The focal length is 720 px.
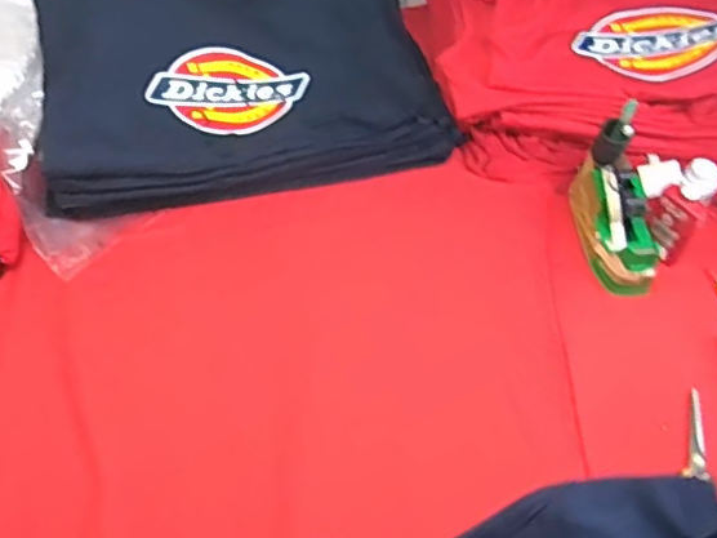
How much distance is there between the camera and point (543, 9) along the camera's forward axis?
97.7cm

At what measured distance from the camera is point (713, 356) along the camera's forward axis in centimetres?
83.3

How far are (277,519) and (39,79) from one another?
24.32 inches

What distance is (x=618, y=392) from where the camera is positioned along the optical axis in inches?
32.43

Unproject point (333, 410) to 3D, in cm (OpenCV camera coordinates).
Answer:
(-2.8, 14.6, 77.9)

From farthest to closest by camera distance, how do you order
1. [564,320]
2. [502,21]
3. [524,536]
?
[502,21], [564,320], [524,536]

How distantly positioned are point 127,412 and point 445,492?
0.341 metres

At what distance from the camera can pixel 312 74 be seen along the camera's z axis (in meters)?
1.021

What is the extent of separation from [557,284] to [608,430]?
18.3cm

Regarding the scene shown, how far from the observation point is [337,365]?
80.2 centimetres

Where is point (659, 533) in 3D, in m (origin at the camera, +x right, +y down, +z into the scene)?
(0.172, 0.149, 0.437)

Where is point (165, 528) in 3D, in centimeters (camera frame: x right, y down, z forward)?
(-18.7, 24.5, 71.5)

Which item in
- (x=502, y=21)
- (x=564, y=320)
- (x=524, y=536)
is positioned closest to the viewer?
(x=524, y=536)

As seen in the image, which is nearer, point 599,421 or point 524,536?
point 524,536

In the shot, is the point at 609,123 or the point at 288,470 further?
the point at 609,123

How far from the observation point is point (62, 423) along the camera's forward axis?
0.765 metres

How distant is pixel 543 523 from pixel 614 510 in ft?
0.140

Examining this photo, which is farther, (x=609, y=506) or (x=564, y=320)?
(x=564, y=320)

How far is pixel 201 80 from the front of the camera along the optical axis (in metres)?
0.981

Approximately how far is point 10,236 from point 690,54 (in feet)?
2.960

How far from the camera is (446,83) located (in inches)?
37.42

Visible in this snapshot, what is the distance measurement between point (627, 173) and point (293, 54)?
49.0cm

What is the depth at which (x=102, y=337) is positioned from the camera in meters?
0.826
